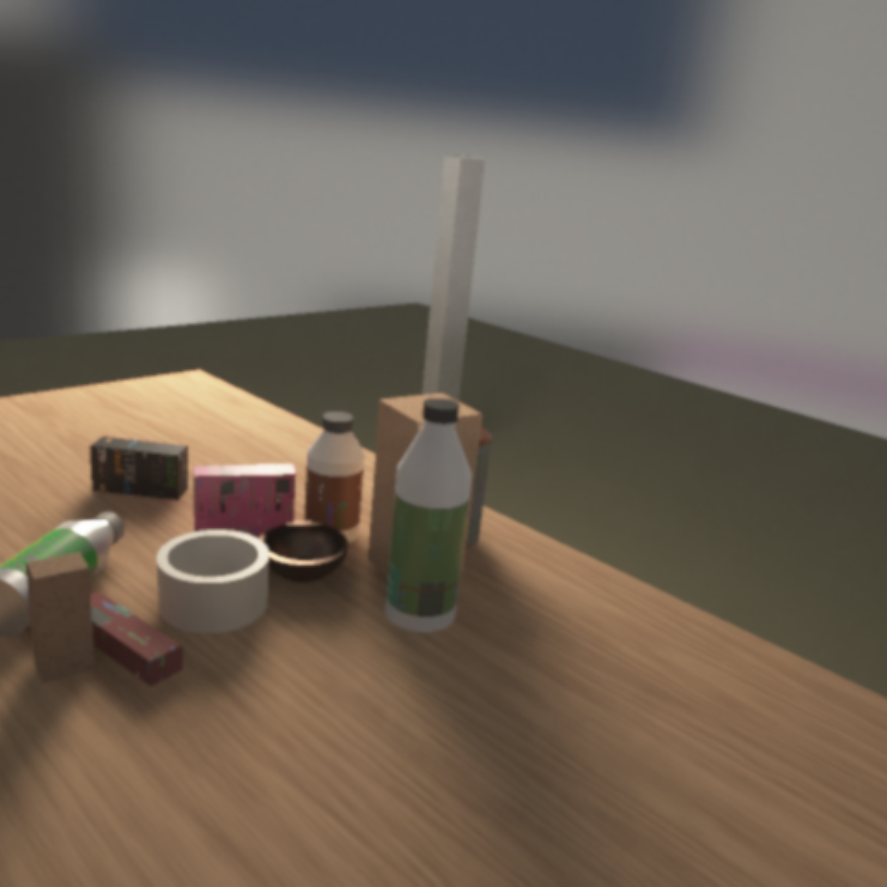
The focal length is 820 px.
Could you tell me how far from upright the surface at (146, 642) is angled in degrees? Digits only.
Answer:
90
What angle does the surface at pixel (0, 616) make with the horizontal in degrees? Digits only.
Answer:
90
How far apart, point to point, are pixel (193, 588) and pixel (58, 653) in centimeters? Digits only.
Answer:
10.8
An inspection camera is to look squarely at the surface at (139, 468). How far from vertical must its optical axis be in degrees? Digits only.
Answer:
90
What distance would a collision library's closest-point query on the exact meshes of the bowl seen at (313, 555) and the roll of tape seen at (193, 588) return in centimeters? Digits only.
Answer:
0.7
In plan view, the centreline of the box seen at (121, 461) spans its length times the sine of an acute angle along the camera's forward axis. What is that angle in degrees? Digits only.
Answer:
3
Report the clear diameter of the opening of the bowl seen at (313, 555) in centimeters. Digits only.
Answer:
7.7
